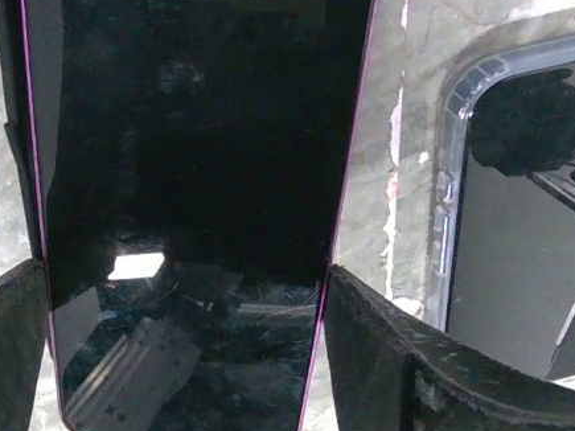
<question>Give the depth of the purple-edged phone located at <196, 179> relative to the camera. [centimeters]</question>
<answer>Approximately 12.8cm.</answer>
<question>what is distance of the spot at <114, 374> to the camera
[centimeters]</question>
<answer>Approximately 15.0cm.</answer>
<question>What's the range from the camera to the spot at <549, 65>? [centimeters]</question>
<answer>Approximately 15.3cm.</answer>
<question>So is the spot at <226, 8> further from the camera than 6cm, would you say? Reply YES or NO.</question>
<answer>YES.</answer>
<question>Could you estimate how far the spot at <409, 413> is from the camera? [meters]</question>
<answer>Approximately 0.087m.</answer>
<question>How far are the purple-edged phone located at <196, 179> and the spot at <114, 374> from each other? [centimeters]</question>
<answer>Approximately 6.1cm.</answer>
